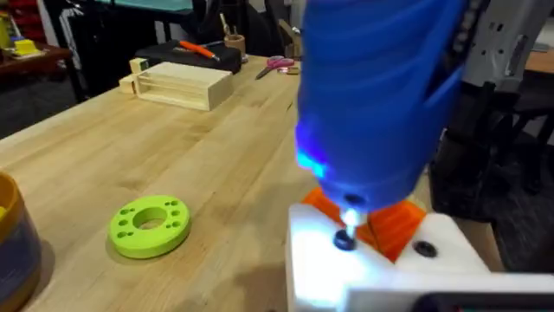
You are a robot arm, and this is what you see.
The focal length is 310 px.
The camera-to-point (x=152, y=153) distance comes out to 517 mm.
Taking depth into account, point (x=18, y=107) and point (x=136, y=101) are 2659 mm apart.
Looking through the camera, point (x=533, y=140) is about 1828 mm away.
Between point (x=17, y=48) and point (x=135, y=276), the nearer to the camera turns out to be point (x=135, y=276).
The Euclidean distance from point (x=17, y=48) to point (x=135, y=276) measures 1471 mm.
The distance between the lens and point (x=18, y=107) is 2608 mm.
